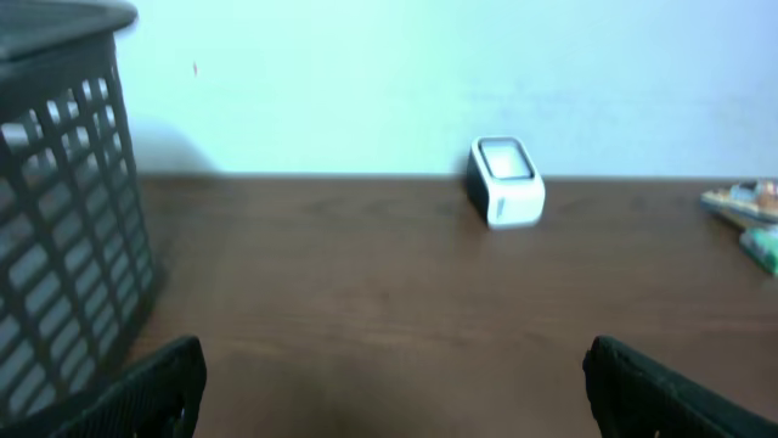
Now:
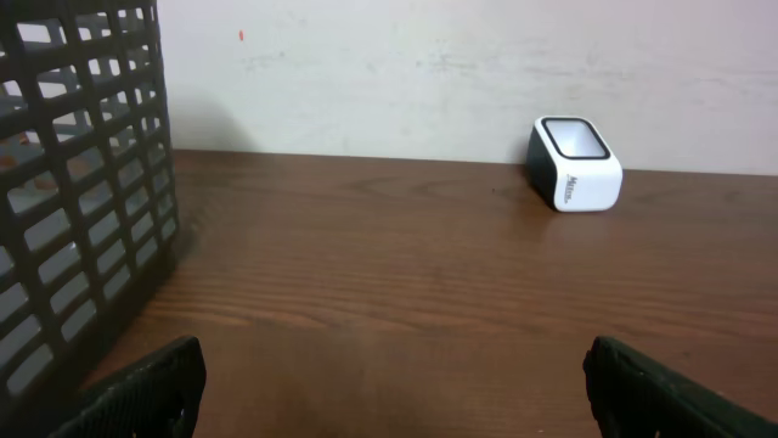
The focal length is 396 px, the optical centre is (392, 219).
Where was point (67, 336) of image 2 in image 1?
[65, 373]
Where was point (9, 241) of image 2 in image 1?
[13, 306]
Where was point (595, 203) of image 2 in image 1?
[522, 219]
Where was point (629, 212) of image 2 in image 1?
[551, 223]
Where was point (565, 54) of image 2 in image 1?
[497, 82]
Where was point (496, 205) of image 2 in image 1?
[438, 220]
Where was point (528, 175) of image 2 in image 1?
[467, 189]
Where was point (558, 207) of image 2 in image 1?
[491, 224]
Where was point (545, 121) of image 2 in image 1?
[481, 141]
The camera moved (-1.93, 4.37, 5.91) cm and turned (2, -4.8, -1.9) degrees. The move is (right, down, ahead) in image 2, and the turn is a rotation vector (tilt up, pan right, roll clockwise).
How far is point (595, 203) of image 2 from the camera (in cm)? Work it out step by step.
Match in image 1: (522, 219)
Lens distortion: small
Corrected for the turn = (522, 219) rotated by (-2, 4.8, 1.9) degrees = (560, 238)
Shift in x = 560 − 595 = -35 px
Pixels from centre = 560 − 392 = 168 px
Depth = (focal length × move right − pixels from centre × move ahead) / shift = (396 × (-1.93) − 168 × 5.91) / (-35) = (-764.28 − 992.88) / (-35) = -1757.16 / (-35) = 50.2 cm
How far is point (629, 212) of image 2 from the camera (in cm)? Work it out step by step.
Match in image 1: (551, 223)
Lens distortion: small
Corrected for the turn = (551, 223) rotated by (-2, 4.8, 1.9) degrees = (591, 243)
Shift in x = 591 − 629 = -38 px
Pixels from centre = 591 − 392 = 199 px
Depth = (focal length × move right − pixels from centre × move ahead) / shift = (396 × (-1.93) − 199 × 5.91) / (-38) = (-764.28 − 1176.09) / (-38) = -1940.37 / (-38) = 51.1 cm
